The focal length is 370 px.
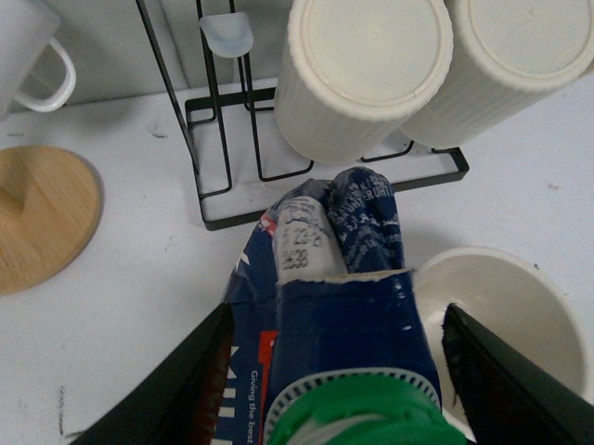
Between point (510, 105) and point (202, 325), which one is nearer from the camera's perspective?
point (202, 325)

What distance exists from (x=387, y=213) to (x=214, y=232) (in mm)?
230

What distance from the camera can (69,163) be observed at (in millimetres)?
292

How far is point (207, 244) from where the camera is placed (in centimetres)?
28.1

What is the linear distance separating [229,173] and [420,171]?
0.160 metres

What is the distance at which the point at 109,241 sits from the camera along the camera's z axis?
27.8 centimetres

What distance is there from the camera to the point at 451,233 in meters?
0.294

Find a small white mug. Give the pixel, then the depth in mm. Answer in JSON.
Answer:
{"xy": [28, 46], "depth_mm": 190}

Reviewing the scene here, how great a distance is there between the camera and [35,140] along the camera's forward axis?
314 mm

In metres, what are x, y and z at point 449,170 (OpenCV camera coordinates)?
(0.131, -0.050, 0.317)

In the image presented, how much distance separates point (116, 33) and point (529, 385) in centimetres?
30.9

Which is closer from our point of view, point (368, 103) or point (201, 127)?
point (368, 103)

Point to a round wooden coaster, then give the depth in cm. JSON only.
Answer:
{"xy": [37, 219], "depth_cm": 27.0}

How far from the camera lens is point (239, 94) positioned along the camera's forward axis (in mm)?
334

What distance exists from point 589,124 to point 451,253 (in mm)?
279

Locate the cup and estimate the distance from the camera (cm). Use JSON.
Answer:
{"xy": [501, 306], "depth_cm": 22.3}

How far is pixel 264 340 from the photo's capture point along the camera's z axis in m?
0.121

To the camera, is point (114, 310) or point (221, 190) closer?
point (114, 310)

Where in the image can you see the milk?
(343,278)

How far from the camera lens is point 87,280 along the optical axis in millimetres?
264

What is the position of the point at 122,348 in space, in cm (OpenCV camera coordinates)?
(-11.7, 8.0, 24.5)
